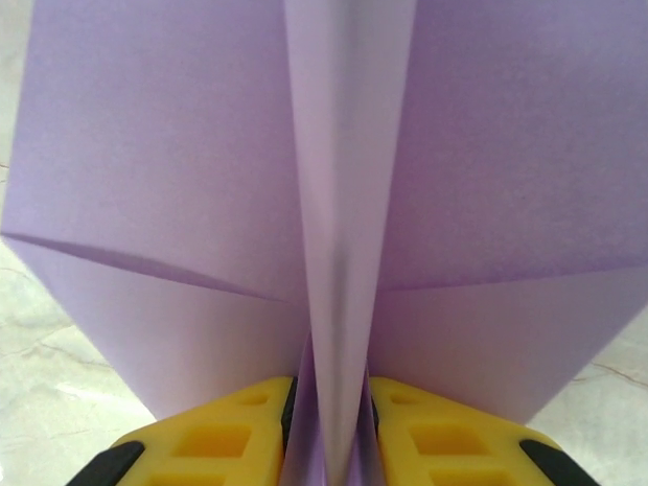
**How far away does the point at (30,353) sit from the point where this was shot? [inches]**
Looks like 4.4 inches.

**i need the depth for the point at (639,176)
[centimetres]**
Depth: 7.5 centimetres.

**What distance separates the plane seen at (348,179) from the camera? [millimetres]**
The depth is 81 millimetres.

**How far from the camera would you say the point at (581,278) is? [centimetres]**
8.1 centimetres.

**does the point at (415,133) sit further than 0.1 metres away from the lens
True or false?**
False.

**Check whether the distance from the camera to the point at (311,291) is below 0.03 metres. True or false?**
False.

